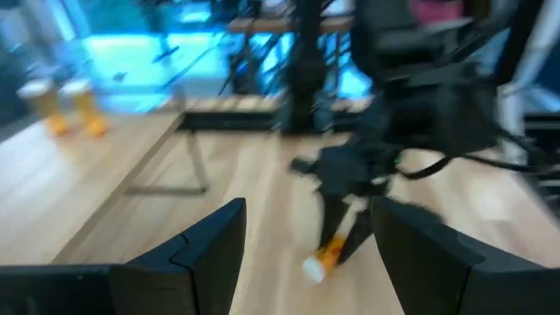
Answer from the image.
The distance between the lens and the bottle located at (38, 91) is 32.4 cm.
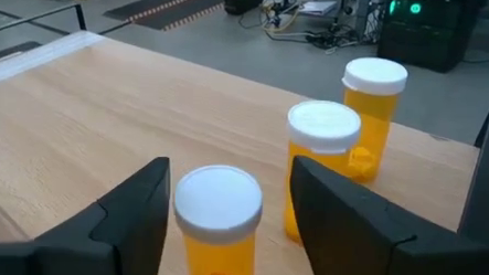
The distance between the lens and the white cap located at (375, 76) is 16.3 cm.
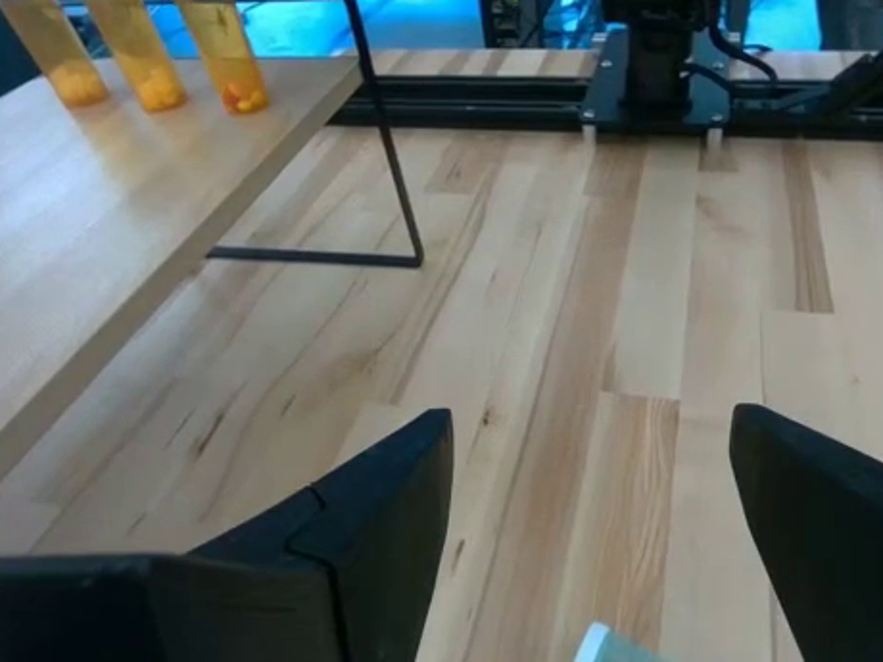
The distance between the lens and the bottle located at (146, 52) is 30.7 cm.
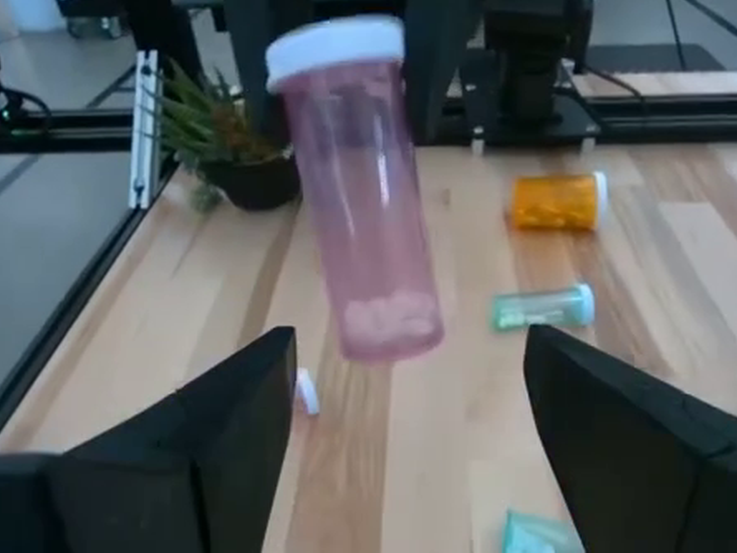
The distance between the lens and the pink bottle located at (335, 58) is 9.8 cm.
